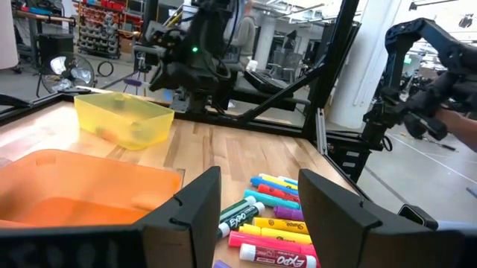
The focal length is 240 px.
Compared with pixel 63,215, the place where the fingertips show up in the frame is higher.
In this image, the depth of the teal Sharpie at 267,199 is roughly 39.8cm.
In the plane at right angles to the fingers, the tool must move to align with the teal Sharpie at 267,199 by 3.3cm to the right and 17.9cm down.
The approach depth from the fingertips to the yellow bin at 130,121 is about 33.9cm.
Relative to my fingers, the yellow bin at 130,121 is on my left.
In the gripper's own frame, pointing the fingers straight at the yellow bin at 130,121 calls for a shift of 22.0cm to the left and 7.4cm down.
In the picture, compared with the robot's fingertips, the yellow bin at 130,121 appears higher.
